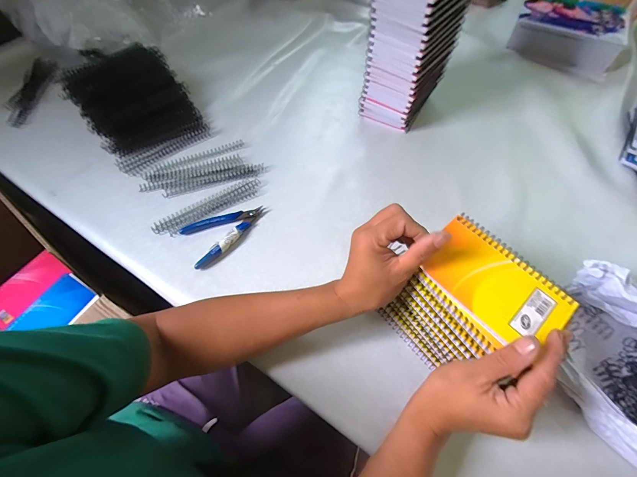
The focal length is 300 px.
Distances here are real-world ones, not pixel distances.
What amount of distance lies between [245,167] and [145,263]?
0.208m

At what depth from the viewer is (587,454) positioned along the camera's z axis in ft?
0.995

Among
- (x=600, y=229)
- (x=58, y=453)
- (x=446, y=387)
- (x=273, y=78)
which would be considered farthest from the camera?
(x=273, y=78)

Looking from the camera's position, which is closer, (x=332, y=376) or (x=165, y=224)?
(x=332, y=376)

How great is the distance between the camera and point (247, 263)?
0.418m

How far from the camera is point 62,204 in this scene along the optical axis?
0.468 m

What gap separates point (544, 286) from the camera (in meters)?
0.282

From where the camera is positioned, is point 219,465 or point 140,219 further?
point 140,219

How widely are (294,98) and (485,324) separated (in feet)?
1.639

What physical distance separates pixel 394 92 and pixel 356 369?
16.93 inches

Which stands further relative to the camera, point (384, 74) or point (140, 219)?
point (384, 74)

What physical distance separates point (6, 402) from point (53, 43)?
693 millimetres

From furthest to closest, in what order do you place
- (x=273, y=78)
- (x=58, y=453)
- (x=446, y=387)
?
(x=273, y=78) → (x=446, y=387) → (x=58, y=453)

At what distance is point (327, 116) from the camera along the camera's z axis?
570 mm

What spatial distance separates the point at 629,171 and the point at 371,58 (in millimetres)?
450

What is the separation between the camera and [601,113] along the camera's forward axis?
550mm

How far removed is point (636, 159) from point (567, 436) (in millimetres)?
438

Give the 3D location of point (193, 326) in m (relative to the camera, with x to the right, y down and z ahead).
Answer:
(-0.126, 0.088, 0.305)

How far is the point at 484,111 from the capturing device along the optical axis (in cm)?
54.9

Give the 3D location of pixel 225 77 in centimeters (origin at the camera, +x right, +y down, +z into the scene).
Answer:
(-19.0, -32.7, 61.7)

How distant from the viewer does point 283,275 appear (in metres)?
0.411

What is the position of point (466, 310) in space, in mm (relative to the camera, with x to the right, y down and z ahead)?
(133, 65, 273)

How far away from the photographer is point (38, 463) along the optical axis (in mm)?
185
